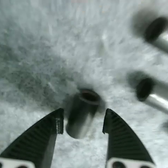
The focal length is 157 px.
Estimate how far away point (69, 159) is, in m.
0.169
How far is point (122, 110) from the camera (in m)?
0.142
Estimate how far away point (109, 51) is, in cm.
11.9
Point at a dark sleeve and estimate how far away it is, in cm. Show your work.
Pixel: (81, 114)
Opposite edges: (72, 137), (91, 90)
Size in the image = sqrt((91 - 72)^2 + (137 - 90)^2) = 51 px
Real size: about 4.0 cm
Depth = focal length * real size / size in the image = 157 * 4.0 / 51 = 12.3 cm
